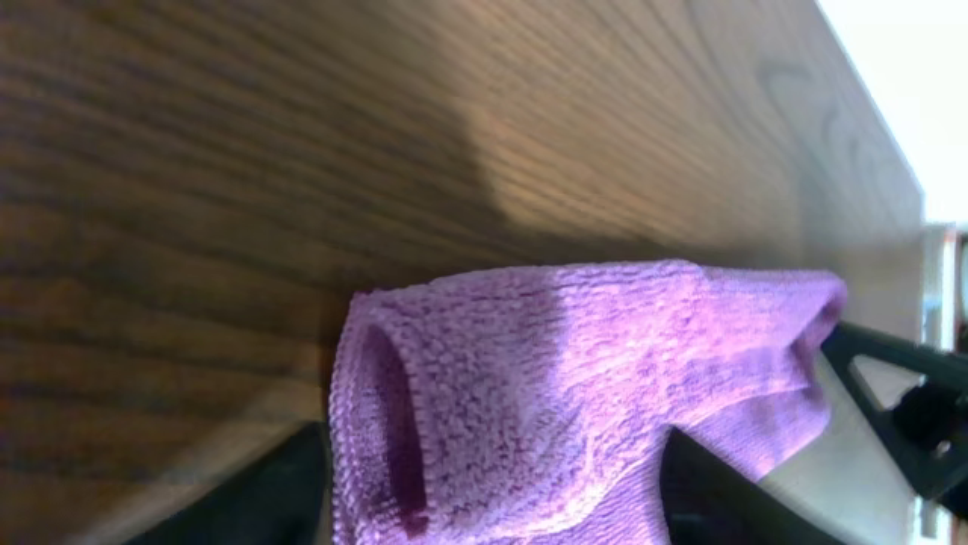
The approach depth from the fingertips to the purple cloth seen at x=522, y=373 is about 23 millimeters.
